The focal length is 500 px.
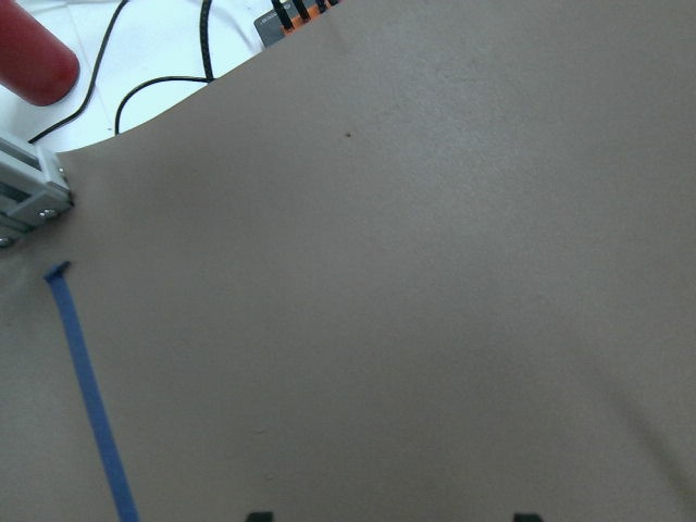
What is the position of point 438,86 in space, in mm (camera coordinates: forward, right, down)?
(268, 48, -92)

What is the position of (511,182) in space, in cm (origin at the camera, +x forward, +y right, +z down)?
(24.6, 7.9, -3.8)

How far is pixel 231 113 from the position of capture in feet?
0.96

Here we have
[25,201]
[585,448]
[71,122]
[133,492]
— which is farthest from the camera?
[71,122]

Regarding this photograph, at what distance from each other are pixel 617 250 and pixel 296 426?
16.9 cm

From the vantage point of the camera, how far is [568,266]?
0.23 meters

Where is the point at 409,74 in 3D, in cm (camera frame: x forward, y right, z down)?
(27.4, 3.3, -10.1)

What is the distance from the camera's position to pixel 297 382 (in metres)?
0.24

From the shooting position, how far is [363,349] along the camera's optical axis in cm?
24.2

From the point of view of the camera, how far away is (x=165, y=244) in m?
0.28

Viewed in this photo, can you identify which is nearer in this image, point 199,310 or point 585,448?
point 585,448

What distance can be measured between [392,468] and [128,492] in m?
0.13

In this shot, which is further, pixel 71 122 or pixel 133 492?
pixel 71 122

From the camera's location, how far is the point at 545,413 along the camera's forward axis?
217 millimetres

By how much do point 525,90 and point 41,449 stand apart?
1.035 ft

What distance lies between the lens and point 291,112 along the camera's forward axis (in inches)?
11.19

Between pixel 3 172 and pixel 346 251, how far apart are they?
177mm

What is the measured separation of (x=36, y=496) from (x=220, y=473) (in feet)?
0.34

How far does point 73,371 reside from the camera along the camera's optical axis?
0.900 feet

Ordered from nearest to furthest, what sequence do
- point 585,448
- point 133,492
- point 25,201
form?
point 585,448 → point 133,492 → point 25,201

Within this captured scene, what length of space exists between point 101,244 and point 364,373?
0.17 m

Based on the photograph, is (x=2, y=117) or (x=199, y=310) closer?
(x=199, y=310)

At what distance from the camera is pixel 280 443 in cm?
23.9
